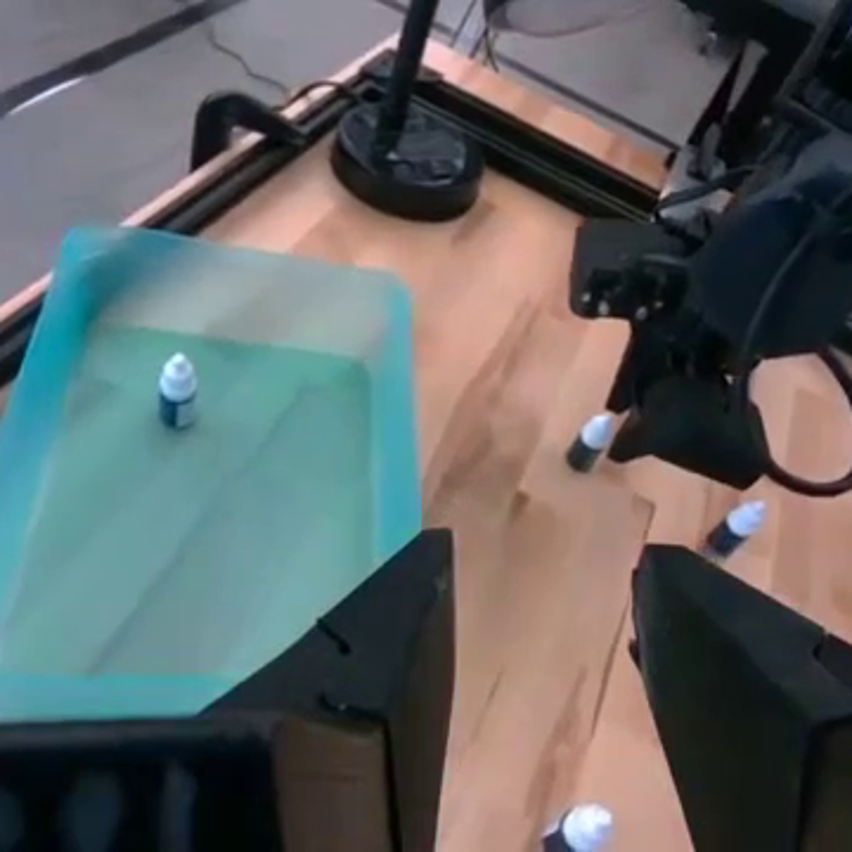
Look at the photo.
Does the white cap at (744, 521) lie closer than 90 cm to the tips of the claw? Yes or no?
yes
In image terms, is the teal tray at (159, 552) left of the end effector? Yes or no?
yes
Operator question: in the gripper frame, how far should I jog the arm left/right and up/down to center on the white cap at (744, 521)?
You'd move 0.149 m right and 0.156 m down.
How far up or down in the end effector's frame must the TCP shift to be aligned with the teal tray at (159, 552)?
Move 0.128 m down.
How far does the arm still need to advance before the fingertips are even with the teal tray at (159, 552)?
About 0.237 m along the axis.
